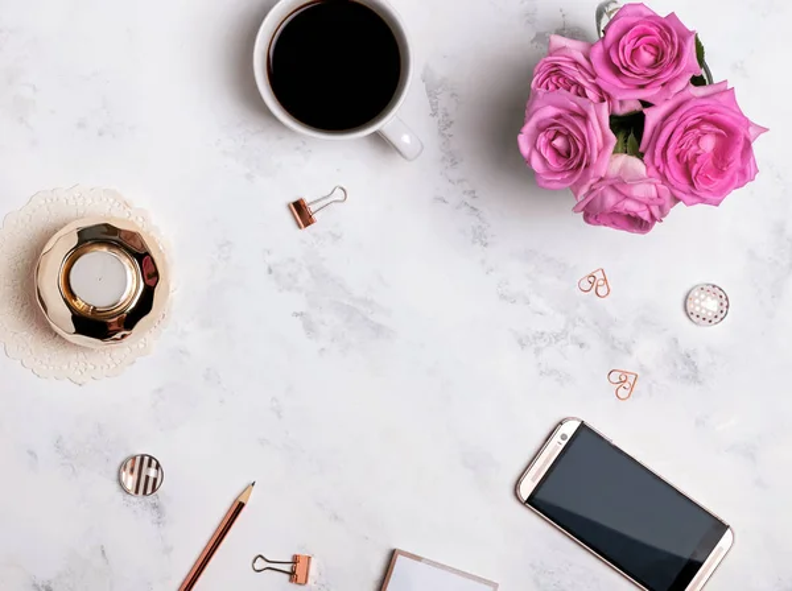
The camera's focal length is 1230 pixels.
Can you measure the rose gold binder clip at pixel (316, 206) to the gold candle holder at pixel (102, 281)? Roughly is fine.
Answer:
16 centimetres
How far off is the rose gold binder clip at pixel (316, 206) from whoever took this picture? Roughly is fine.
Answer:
90 centimetres
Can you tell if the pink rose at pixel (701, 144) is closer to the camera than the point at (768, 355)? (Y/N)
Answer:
Y
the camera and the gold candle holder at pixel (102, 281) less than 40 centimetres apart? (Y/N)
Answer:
N
